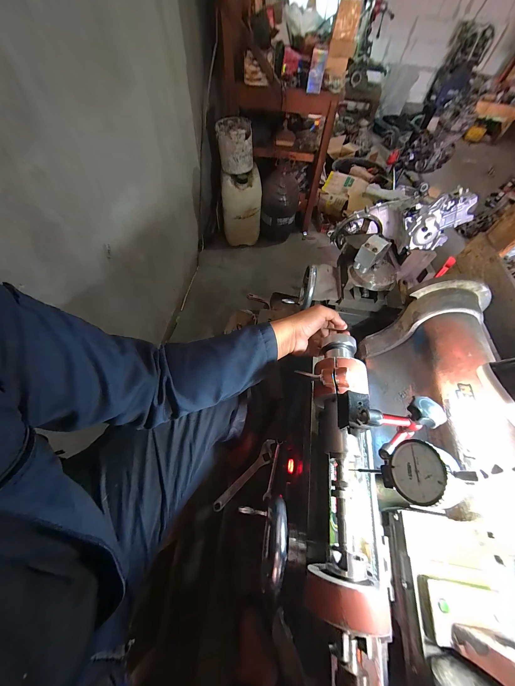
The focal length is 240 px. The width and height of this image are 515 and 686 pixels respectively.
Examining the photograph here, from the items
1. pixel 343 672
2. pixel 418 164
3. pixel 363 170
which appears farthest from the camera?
pixel 363 170

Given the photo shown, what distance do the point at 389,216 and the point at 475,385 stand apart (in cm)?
165.9

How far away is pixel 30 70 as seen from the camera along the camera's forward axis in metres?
0.45

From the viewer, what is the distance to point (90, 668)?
0.29 metres

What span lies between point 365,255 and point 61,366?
0.60 m

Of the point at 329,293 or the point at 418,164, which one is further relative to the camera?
the point at 418,164

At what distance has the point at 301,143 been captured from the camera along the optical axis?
4.832 feet

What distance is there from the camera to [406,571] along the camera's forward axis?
1.134 feet

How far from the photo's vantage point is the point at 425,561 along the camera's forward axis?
34.1cm

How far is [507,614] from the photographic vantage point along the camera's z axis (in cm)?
31.0

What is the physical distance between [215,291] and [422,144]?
196.7 cm

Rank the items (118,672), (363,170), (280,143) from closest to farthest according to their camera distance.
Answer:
(118,672), (280,143), (363,170)

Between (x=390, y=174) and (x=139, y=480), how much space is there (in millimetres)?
2670

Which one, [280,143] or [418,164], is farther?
[418,164]

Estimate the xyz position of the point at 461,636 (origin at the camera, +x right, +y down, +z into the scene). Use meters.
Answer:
(0.241, 0.348, 0.279)

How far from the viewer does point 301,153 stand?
1.48 metres

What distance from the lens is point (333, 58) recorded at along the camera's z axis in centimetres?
110.3

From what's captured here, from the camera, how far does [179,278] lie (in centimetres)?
169.0

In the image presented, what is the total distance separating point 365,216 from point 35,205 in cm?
84.9

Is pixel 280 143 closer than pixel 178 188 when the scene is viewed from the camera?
No

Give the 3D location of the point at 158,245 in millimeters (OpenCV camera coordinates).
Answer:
(-626, -618, 1489)

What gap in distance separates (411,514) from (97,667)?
18.49 inches

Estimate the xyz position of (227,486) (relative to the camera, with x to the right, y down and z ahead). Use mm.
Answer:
(-100, 487, 795)
